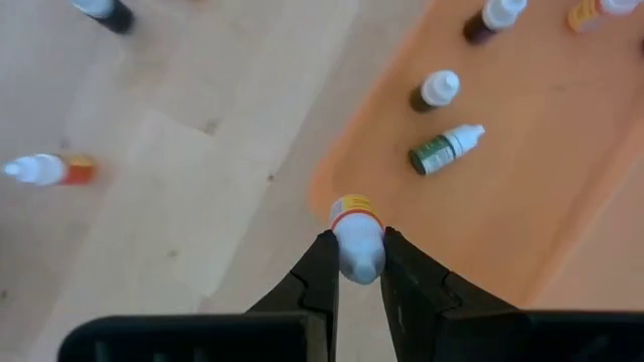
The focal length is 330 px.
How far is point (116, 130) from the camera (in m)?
0.216
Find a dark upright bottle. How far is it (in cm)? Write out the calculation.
Pixel: (438, 88)
Edge pixels: (415, 110), (456, 74)
Size in pixels = √((456 − 415)² + (110 − 74)²) = 55 px
Physical size ≈ 3.4 cm
Distance from the camera = focal length × physical size ÷ size in pixels = 330 × 3.4 ÷ 55 = 20.4 cm
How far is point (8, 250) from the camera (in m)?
0.219
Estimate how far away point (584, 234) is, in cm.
22.4
